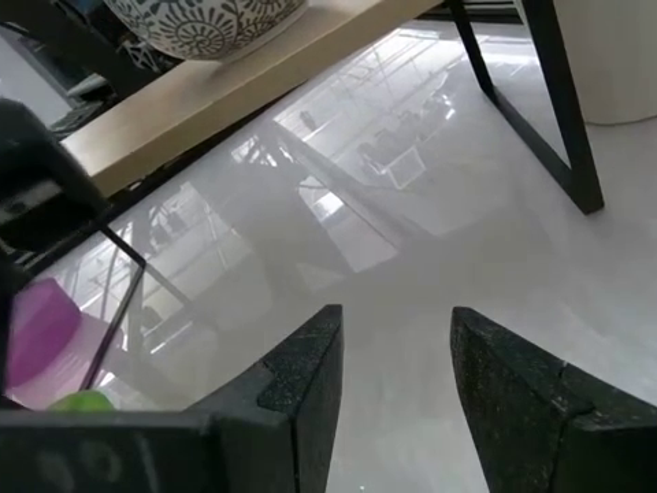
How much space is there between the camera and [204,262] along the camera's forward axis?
1.515 ft

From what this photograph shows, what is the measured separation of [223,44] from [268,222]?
22.8 cm

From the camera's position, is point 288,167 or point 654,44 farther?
point 288,167

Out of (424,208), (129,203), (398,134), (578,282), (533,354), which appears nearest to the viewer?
(533,354)

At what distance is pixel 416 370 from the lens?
0.236 meters

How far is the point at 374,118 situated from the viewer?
49.4 centimetres

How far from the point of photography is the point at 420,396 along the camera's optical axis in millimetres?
224

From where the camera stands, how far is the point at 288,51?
0.200 metres

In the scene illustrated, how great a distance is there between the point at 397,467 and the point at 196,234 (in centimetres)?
38.4

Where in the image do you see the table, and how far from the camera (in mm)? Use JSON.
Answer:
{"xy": [392, 370], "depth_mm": 244}

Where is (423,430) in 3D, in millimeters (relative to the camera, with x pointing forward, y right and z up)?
(210, 46, -89)

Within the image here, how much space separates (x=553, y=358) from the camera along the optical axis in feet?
0.238

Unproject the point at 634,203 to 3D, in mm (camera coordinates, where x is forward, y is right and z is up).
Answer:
(233, 170, 24)

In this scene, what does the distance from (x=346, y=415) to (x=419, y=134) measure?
275 millimetres

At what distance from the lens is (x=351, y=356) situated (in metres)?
0.267

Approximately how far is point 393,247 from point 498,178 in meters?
0.090

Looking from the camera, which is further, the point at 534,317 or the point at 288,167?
the point at 288,167

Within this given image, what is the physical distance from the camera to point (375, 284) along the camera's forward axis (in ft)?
0.988
